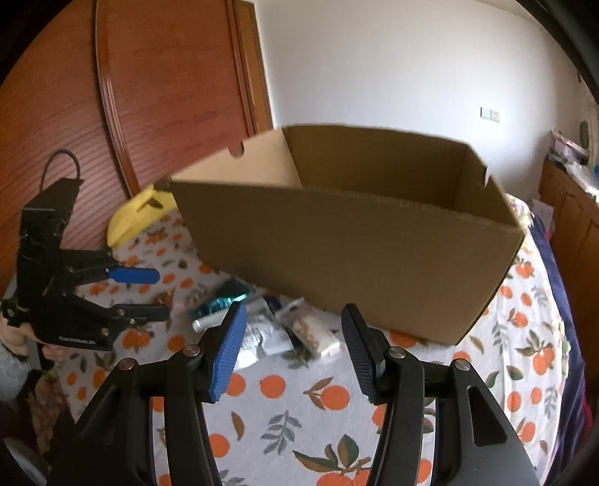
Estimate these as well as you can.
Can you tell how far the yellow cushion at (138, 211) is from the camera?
Depth: 23.3 inches.

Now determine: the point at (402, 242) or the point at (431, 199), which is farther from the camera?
It's the point at (431, 199).

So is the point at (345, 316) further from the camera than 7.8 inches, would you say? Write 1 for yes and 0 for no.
0

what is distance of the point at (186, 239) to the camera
About 13.5 inches.

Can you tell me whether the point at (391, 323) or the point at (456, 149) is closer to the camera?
The point at (391, 323), I think.

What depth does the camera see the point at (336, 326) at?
Roughly 7.7 inches.

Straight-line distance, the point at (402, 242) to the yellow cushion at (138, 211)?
Close to 28.6 inches.

